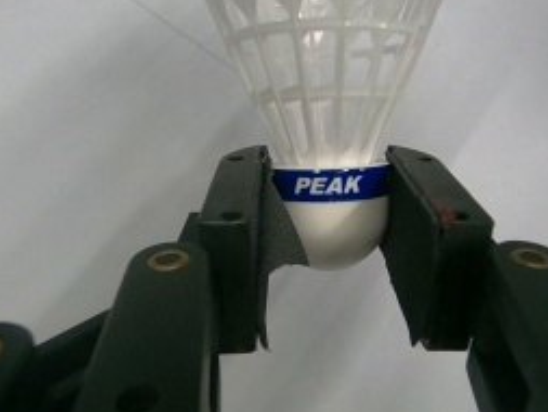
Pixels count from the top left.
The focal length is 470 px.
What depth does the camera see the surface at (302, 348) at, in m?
It's about 0.138 m away.
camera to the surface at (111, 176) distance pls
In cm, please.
14.2 cm from the camera.
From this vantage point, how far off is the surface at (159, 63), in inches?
I'd say 6.0 in.
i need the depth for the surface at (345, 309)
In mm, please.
About 142 mm from the camera.
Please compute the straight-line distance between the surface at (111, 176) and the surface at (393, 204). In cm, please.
It comes to 8.7 cm.
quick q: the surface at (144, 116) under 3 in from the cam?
no
